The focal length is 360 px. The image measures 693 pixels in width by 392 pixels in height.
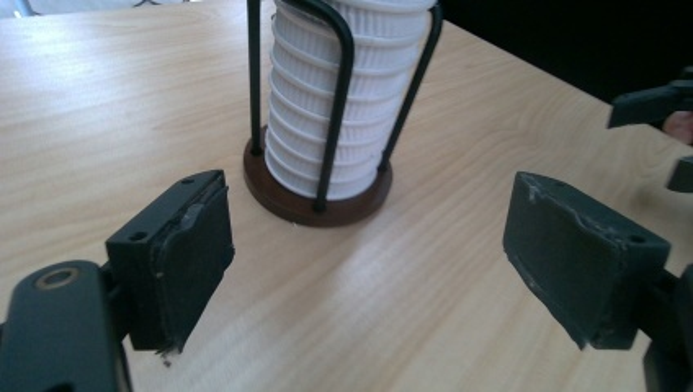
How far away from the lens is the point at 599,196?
31.1 cm

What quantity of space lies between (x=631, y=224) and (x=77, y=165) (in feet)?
0.89

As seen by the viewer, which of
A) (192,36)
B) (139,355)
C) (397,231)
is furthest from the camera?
(192,36)

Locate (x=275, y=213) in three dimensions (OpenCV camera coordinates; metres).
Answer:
(-0.044, 0.011, 0.224)

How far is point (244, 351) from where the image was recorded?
16.6 centimetres

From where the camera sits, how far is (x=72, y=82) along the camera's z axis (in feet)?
0.90

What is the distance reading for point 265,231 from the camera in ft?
0.71

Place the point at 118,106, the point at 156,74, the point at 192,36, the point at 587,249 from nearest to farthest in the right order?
the point at 587,249
the point at 118,106
the point at 156,74
the point at 192,36

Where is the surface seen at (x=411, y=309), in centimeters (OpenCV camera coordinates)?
(3.7, 6.4, 19.9)

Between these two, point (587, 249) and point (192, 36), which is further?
point (192, 36)

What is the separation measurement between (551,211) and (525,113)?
0.36m

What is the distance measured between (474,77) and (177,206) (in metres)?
0.43

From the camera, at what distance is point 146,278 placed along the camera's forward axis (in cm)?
6.8

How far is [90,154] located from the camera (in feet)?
0.75

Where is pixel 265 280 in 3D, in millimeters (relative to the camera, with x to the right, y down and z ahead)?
(-43, 46, 193)

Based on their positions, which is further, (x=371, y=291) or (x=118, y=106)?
(x=118, y=106)

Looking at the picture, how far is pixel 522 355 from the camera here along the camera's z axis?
19.2 cm

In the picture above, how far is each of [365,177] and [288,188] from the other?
50mm

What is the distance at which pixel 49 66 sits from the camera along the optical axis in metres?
0.28

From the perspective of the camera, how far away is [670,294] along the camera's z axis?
64mm

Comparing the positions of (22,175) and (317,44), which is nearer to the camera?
(317,44)

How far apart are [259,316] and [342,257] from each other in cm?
5.9

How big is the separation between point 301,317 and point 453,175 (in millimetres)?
173
